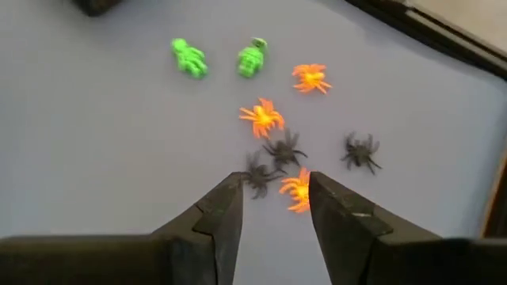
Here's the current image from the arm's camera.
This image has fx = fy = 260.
If this picture were rotated 180 degrees, would the black spider at (x=282, y=151) end up to the right or left of the green skeleton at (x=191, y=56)? -> left
Would a gripper moving from the green skeleton to the black spider at (x=282, y=151) need to go rightward in the frame? -> yes
